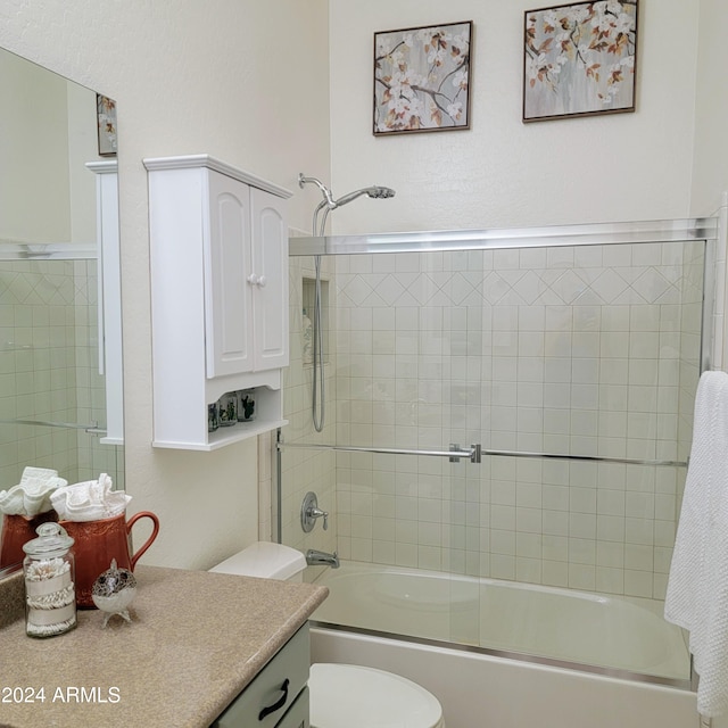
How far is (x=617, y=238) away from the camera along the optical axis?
2166 millimetres

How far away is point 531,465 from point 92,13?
86.0 inches

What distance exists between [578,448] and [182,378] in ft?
5.41

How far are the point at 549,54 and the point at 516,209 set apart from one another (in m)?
0.70

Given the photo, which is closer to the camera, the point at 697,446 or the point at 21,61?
the point at 21,61

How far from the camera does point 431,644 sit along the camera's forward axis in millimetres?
2369

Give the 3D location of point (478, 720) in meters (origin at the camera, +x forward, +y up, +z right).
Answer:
(2.25, -1.27, 0.41)

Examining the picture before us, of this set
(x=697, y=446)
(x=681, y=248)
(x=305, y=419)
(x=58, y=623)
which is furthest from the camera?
(x=305, y=419)

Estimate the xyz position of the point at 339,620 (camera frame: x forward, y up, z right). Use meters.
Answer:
(2.52, -1.03, -0.10)

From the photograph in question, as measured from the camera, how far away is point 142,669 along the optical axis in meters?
1.08

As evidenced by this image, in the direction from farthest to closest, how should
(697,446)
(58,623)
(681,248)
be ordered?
(681,248)
(697,446)
(58,623)

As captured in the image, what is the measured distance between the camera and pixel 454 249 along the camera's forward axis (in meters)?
2.38

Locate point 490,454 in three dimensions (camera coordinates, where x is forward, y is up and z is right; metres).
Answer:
(2.60, -0.37, 0.52)

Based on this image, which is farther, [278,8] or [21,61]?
[278,8]

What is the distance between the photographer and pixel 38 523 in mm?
1327

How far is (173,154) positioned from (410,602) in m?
1.86

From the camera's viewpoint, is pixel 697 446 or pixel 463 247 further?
pixel 463 247

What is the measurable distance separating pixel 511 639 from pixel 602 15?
2.64 meters

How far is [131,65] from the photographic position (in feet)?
5.43

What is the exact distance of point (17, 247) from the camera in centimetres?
129

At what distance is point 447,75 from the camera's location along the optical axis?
2988 millimetres

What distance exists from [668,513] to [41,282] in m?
2.29

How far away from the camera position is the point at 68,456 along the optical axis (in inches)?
56.6
